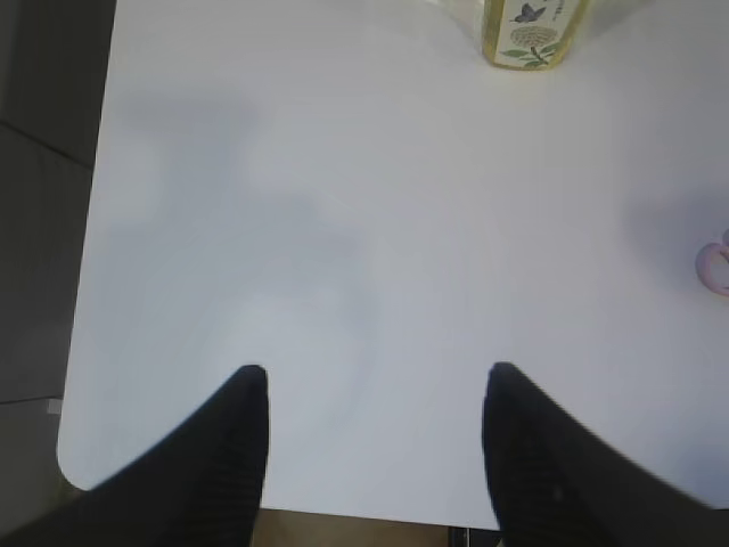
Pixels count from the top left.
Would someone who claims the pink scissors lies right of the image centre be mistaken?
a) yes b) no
b)
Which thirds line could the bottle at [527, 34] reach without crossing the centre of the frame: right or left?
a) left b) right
b)
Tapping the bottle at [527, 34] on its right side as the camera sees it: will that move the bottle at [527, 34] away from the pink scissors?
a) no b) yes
b)
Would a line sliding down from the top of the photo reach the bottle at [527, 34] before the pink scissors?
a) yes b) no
a)
